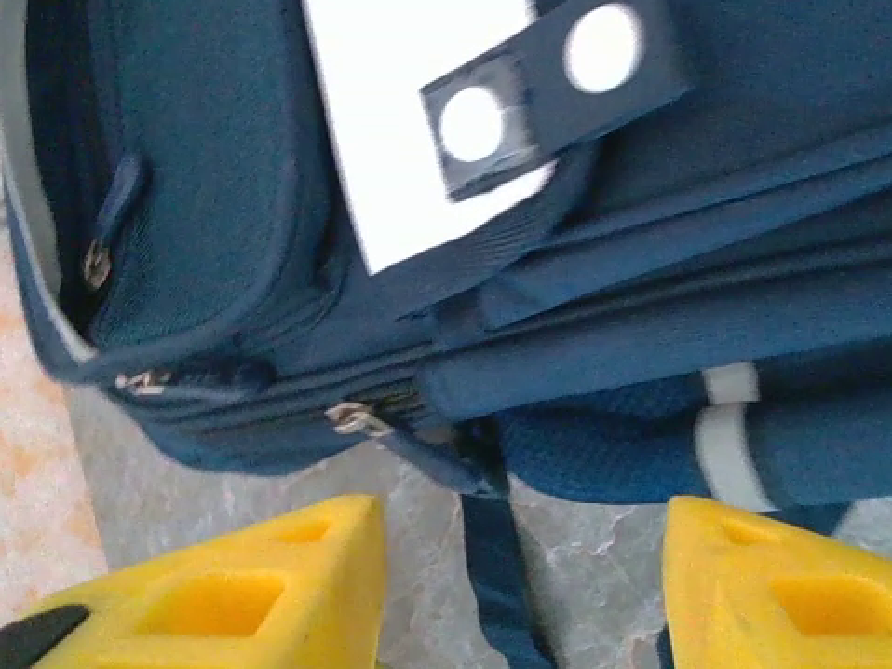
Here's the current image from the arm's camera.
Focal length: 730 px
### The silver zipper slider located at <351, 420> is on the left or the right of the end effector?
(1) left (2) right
(1)

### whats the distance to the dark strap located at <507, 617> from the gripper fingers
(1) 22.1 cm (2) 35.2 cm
(1)

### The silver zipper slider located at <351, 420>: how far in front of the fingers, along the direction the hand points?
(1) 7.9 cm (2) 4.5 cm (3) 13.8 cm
(1)

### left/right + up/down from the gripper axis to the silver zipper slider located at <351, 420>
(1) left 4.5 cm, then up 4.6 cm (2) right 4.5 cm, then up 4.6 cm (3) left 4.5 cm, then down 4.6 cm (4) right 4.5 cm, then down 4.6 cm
(3)

